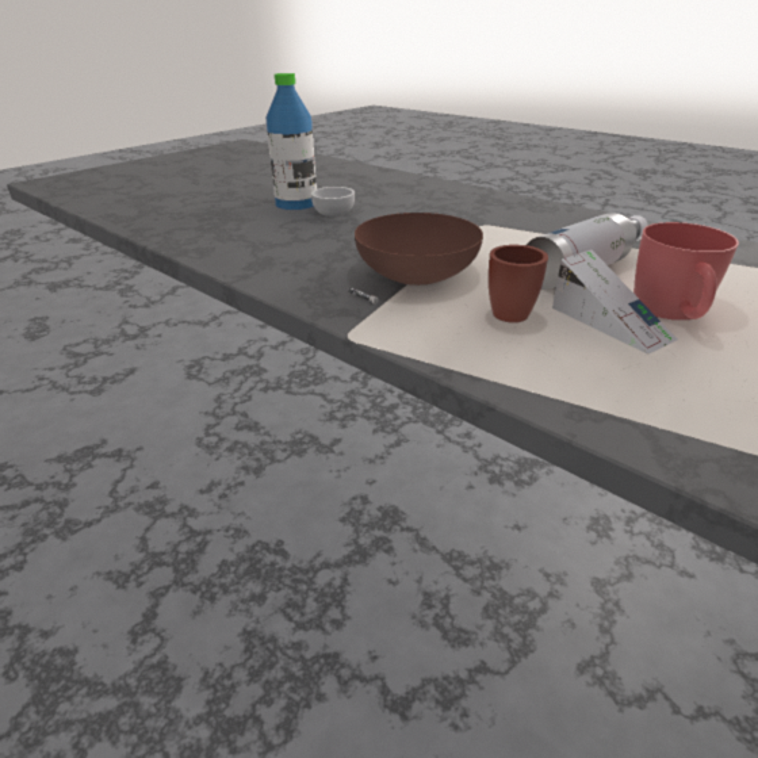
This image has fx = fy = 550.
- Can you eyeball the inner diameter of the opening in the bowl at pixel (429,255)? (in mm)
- Approx. 142 millimetres.
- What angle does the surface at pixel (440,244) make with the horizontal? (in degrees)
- Approx. 44 deg.
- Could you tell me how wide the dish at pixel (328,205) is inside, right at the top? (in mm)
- Approx. 58 millimetres.
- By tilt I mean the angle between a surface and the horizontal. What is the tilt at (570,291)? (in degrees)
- Approx. 90 deg.
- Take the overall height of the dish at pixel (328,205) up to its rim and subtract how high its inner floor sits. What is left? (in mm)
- Approx. 25 millimetres.
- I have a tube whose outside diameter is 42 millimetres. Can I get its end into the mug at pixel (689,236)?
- Yep.
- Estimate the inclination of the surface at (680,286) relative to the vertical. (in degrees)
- Approx. 6 deg.
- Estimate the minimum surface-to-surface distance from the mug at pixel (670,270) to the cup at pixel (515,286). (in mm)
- Approx. 100 millimetres.
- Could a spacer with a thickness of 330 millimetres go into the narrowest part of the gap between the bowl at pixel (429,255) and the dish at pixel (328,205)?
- Nope.
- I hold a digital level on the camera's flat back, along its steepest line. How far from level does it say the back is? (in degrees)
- Approx. 56 deg.
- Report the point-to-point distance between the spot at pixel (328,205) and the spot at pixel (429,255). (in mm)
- Approx. 220 millimetres.
